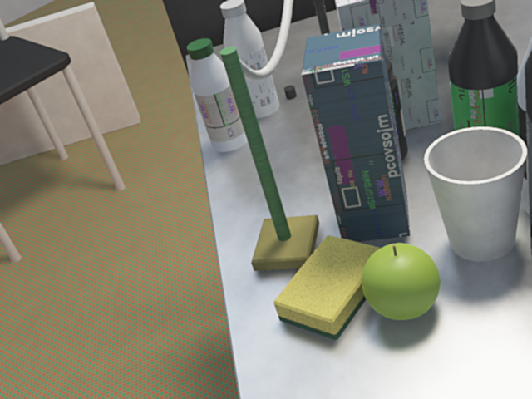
Operator: So which is further, the spot at <330, 300> or the spot at <392, 81>?
Robot: the spot at <392, 81>
Operator: Guess how far the sponge at pixel <326, 288> is from the lens. Roughly is fine. Say it as you would aloud.
Robot: six hundred seventeen millimetres
Operator: If I'm looking through this camera, how far away is the bottle at pixel <483, 71>? Roughly is fine. Say it as you would aloud.
Robot: six hundred thirty-seven millimetres
Operator: What is the Euclidean distance between the sponge at pixel <326, 288> and the bottle at pixel <483, 71>? Roughly is fine. Say it as you would aloud.
Robot: two hundred forty-four millimetres
Operator: what depth is the spot at <48, 250> at
Roughly is fine. Say it as you would aloud.
Robot: two thousand twenty-four millimetres
Operator: What's the as-the-crow-flies distance from the spot at <48, 250> to the spot at <512, 170>? Roughly is fine. Say it as you would aloud.
Robot: one thousand six hundred eighty-six millimetres
Operator: What depth does the camera see the spot at <512, 170> at? Roughly is fine. Say it as you would aloud.
Robot: five hundred sixty-seven millimetres
